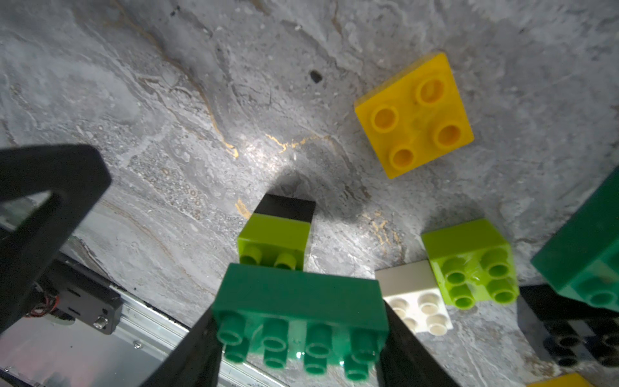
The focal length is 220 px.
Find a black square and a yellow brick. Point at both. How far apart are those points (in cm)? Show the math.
Black square: at (286, 209), depth: about 11.4 cm
Yellow brick: at (415, 115), depth: about 7.9 cm
Difference in the image plane: about 6.0 cm
Depth difference = 11.4 - 7.9 = 3.5 cm
Distance = sqrt(difference in the image plane^2 + depth difference^2) = sqrt(6.0^2 + 3.5^2) = 6.9 cm
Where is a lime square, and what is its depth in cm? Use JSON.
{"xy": [272, 234], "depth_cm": 9.7}
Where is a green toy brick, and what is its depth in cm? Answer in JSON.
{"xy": [298, 291], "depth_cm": 7.7}
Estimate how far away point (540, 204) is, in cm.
10.1
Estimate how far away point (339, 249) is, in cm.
13.6
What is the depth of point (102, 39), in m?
0.105
